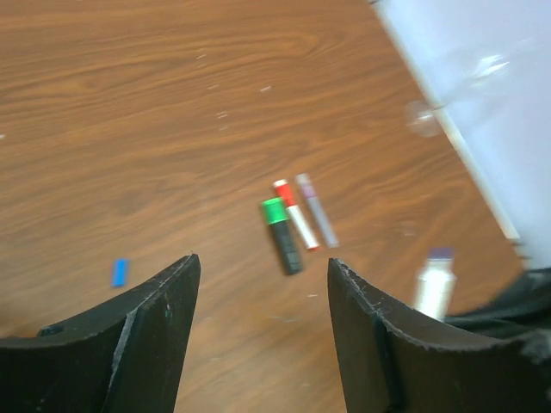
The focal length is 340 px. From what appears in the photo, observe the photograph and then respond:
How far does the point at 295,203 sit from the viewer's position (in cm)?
49.7

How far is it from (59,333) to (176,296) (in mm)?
46

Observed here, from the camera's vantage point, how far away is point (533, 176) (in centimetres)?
63.7

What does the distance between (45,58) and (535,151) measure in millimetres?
808

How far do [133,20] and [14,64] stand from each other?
0.17 m

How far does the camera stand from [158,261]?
40.4 centimetres

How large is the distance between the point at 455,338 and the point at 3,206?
1.480 ft

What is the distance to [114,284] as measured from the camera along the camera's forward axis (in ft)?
1.23

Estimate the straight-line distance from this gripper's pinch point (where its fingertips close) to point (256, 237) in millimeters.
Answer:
311

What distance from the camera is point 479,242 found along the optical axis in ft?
2.02

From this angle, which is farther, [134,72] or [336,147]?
[336,147]

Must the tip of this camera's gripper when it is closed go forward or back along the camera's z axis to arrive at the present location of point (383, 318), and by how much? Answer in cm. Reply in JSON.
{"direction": "back", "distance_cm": 6.6}

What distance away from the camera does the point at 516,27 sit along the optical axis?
0.58 meters

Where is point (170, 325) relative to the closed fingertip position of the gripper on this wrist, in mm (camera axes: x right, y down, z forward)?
(-27, 13, -41)

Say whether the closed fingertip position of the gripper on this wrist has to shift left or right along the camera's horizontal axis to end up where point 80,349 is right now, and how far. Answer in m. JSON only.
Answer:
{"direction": "left", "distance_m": 0.028}

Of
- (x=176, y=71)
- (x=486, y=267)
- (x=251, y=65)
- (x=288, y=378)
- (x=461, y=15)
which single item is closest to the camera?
(x=288, y=378)

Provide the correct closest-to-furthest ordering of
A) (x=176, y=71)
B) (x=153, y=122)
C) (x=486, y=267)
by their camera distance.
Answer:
(x=153, y=122), (x=176, y=71), (x=486, y=267)

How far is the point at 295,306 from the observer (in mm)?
449

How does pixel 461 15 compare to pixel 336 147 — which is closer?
pixel 336 147

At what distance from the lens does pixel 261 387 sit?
0.40m

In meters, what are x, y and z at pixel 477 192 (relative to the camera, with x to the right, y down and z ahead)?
(0.386, -0.033, 0.655)

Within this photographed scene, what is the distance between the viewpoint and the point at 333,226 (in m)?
0.51

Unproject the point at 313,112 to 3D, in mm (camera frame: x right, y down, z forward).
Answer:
(55, -163, 563)

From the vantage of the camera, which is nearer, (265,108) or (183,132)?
(183,132)

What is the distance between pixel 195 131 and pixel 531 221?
67.0 centimetres

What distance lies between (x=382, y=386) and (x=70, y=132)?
0.46m

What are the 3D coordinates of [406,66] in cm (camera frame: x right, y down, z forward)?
(26.2, -29.7, 69.3)
